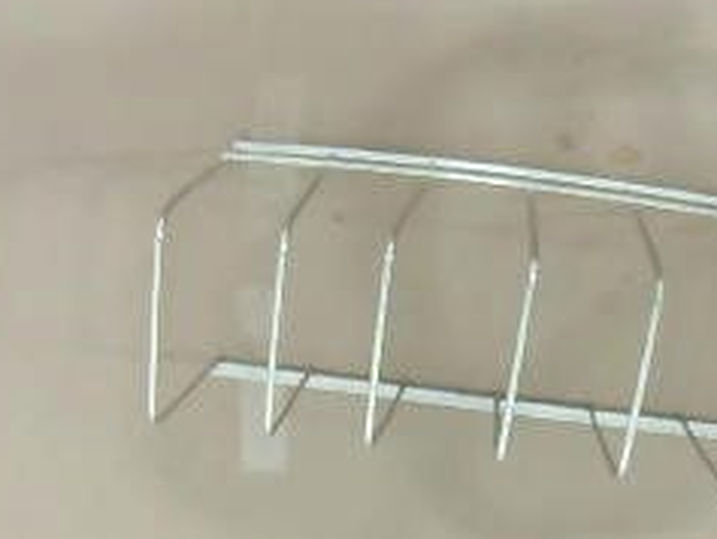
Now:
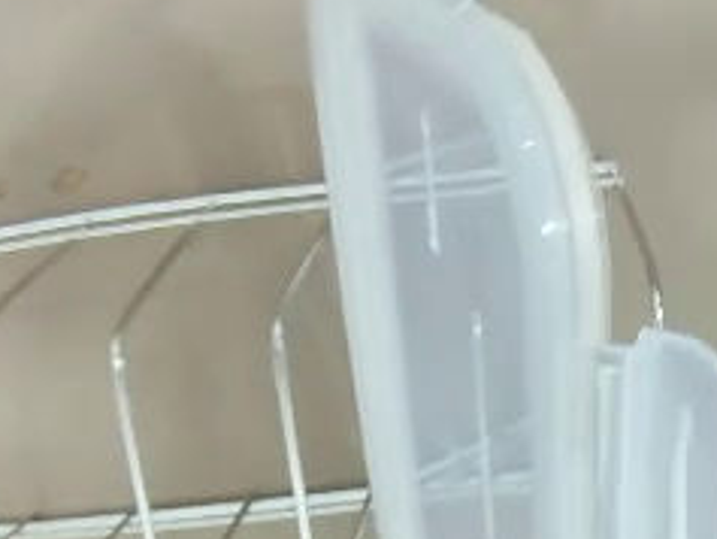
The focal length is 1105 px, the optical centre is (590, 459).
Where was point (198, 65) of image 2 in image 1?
out of view
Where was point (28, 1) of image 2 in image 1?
[634, 11]
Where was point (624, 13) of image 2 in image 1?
out of view
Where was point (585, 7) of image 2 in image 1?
out of view
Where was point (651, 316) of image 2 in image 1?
out of view
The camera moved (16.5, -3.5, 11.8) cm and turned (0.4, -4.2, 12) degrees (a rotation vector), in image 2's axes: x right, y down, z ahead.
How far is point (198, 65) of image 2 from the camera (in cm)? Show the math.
Same point in image 1: out of view, so can't triangulate
Depth by eye: about 27.2 cm
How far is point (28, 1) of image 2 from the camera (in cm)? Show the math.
Same point in image 1: (634, 11)
Lens distortion: too large to triangulate
Depth by eye: about 25.9 cm
